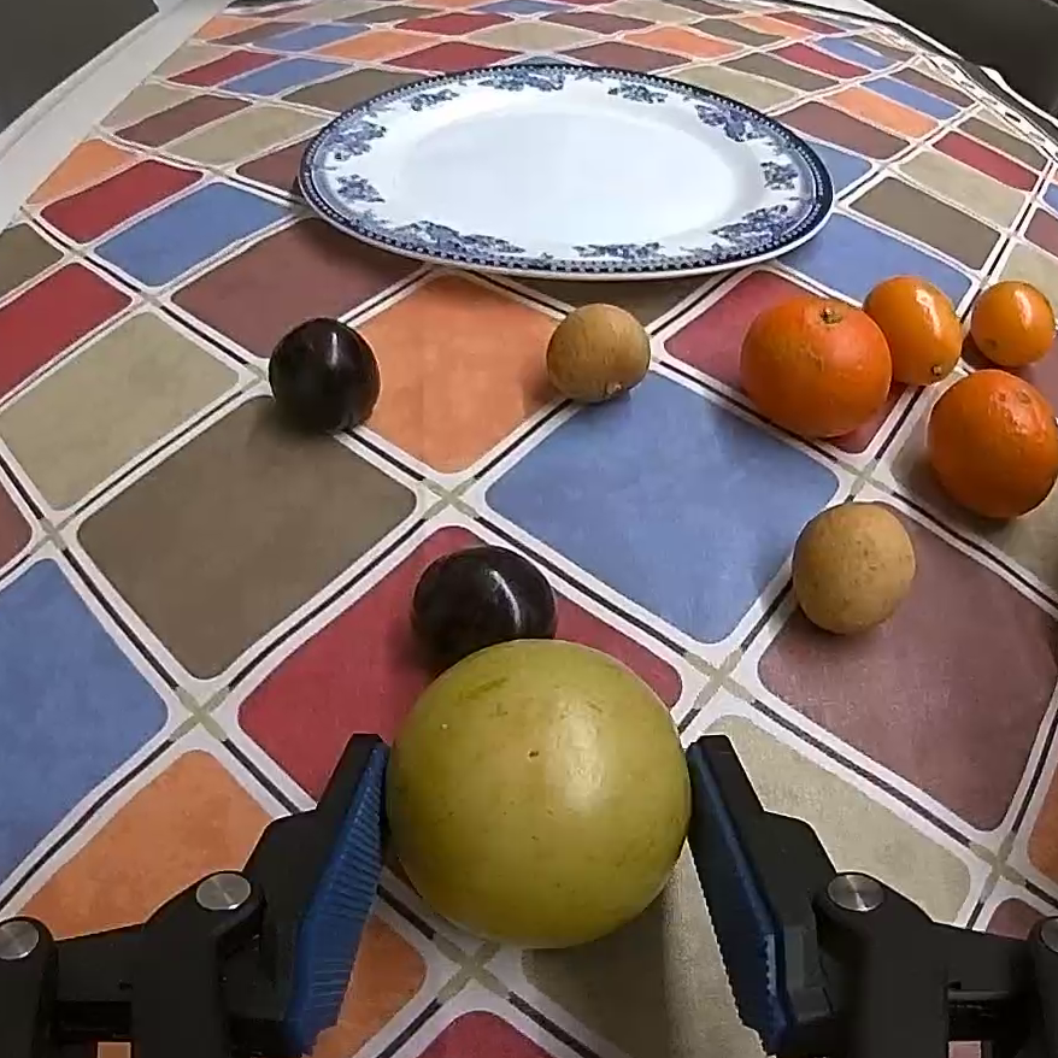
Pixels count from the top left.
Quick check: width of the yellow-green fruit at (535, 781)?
about 43 millimetres

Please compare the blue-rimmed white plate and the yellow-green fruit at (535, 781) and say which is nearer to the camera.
the yellow-green fruit

